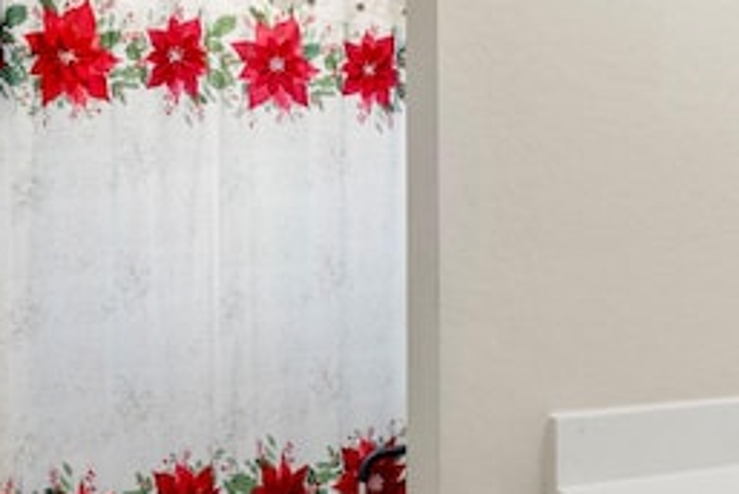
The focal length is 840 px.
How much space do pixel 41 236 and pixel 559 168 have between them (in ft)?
5.02

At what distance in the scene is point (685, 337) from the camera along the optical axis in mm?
1281

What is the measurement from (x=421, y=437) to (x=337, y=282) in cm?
136

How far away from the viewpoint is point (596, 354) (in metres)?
1.23

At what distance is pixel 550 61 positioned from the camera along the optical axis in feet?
3.96

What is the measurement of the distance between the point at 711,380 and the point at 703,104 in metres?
0.44

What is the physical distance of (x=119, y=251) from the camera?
234 centimetres

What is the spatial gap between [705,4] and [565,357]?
24.0 inches

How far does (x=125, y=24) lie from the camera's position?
2.33 metres

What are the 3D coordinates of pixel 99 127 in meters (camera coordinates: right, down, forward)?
(-0.70, -0.32, 2.32)

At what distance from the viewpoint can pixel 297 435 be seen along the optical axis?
2.52 m

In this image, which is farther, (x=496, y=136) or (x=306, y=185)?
(x=306, y=185)

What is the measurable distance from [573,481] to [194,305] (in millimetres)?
1439

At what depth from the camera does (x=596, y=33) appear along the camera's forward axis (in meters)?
1.23

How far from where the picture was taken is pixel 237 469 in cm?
246

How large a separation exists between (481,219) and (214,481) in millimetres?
1546

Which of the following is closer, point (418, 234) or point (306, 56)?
point (418, 234)

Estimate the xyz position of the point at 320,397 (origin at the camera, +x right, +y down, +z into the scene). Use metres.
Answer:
(-0.13, 0.44, 2.54)

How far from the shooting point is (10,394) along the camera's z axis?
2.23 m

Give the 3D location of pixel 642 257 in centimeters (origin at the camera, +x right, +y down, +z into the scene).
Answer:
(42, 2, 126)
